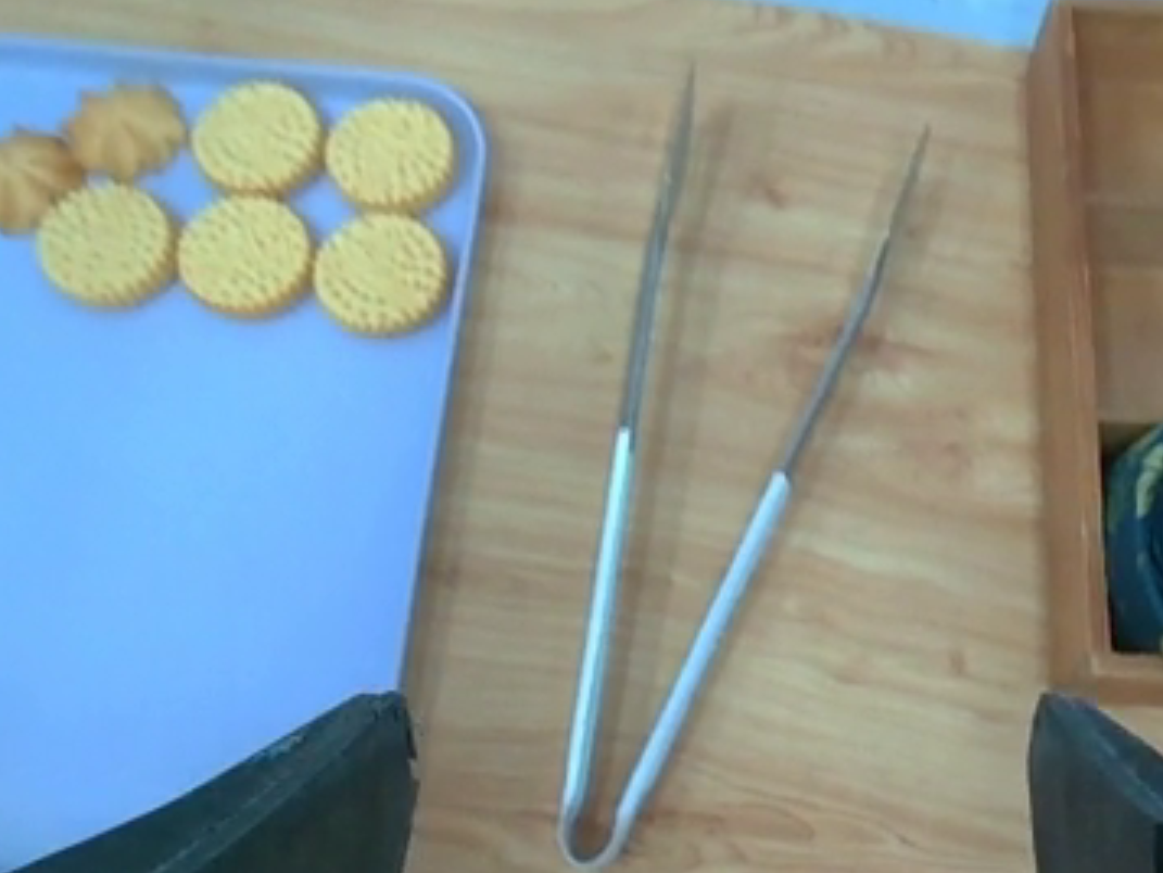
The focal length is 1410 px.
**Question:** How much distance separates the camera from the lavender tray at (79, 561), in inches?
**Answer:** 18.6 inches

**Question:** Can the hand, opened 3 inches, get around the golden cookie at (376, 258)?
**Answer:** yes

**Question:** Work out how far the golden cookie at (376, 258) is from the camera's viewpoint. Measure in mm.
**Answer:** 507 millimeters

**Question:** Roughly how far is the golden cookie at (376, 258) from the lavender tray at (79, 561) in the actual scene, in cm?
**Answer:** 14.6 centimeters

